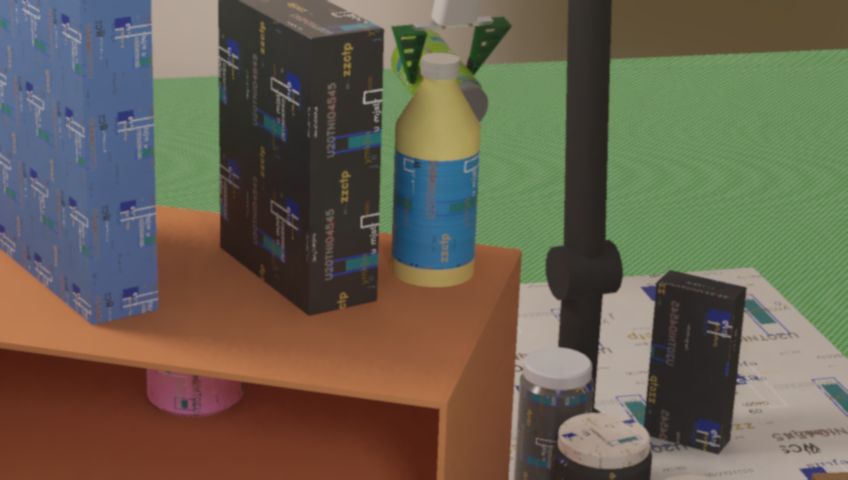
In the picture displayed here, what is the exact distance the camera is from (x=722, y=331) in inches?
71.09

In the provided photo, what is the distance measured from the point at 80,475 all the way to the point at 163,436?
89 mm

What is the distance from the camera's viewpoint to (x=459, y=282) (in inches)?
59.82

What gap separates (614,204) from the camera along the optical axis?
16.540 ft

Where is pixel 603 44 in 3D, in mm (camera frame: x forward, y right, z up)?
(1703, 163, 178)

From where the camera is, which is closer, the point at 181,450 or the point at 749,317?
the point at 181,450

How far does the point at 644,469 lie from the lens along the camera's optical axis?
1651mm

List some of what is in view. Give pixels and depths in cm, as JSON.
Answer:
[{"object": "box", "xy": [694, 360], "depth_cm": 183.0}]

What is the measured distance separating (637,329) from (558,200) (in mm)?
2946

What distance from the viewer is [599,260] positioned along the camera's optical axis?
5.781 ft

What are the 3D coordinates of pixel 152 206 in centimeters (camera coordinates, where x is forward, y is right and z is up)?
(141.9, -20.5, 2.5)

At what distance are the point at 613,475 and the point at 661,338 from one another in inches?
9.46

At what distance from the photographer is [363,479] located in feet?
4.915

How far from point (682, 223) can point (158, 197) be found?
138.6 cm

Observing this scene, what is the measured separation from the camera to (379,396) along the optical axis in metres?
1.335

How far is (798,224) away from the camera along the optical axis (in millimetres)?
4951

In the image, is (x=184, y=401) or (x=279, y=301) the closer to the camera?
(x=279, y=301)

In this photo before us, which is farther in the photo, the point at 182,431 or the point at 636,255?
the point at 636,255
